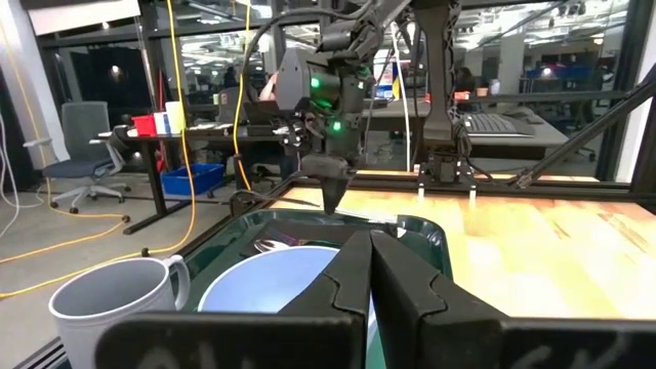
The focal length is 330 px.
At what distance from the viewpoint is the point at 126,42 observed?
375.7 cm

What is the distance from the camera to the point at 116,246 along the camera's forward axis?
243.7 cm

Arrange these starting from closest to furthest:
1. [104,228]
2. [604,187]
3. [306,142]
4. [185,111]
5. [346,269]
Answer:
1. [346,269]
2. [306,142]
3. [604,187]
4. [185,111]
5. [104,228]

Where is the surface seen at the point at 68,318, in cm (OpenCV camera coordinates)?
(-19.5, 9.7, 24.3)

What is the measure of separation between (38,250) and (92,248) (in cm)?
39.9

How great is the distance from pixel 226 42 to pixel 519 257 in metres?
3.906

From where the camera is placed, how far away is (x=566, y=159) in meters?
0.666

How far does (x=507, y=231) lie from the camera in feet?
1.770

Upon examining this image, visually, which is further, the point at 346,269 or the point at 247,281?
the point at 247,281

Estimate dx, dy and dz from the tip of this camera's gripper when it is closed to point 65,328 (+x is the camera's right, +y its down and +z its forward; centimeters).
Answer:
(-21.1, 8.7, 13.8)

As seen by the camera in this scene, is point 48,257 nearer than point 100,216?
Yes

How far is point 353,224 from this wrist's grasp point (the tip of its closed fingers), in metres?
0.469

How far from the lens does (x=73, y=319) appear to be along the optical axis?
9.61 inches

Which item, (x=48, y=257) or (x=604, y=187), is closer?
(x=604, y=187)

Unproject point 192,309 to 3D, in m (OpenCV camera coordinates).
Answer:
(-0.157, 0.137, 0.373)

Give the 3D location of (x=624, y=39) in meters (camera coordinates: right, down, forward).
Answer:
(2.779, -1.407, 3.116)

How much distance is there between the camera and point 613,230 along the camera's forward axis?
52.8 cm

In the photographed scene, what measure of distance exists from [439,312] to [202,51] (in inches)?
167.60

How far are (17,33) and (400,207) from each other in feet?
16.642

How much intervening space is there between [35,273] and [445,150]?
2.646 m

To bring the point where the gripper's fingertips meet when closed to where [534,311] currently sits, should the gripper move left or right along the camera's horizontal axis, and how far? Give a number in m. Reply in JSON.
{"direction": "right", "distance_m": 0.209}

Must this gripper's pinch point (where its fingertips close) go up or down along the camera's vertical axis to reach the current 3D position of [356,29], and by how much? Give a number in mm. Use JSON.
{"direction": "up", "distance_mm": 232}

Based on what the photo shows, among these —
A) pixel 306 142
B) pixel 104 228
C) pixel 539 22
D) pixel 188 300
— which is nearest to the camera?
pixel 188 300

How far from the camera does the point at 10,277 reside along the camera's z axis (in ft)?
6.850

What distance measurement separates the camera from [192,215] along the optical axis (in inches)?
116.19

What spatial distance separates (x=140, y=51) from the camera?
3754 mm

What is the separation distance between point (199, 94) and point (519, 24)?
3.507 meters
